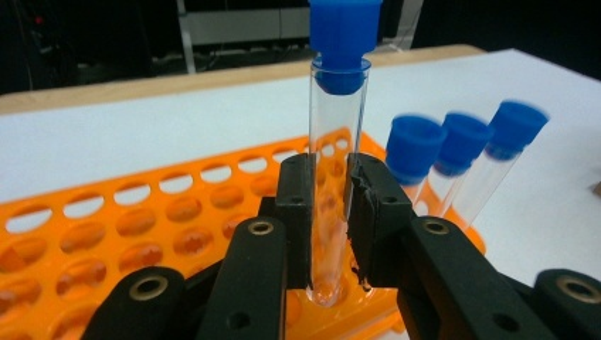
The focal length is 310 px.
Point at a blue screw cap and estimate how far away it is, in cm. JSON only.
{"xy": [416, 138], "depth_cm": 8.9}
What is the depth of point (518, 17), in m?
1.009
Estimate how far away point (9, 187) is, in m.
0.223
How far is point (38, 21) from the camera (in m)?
1.501
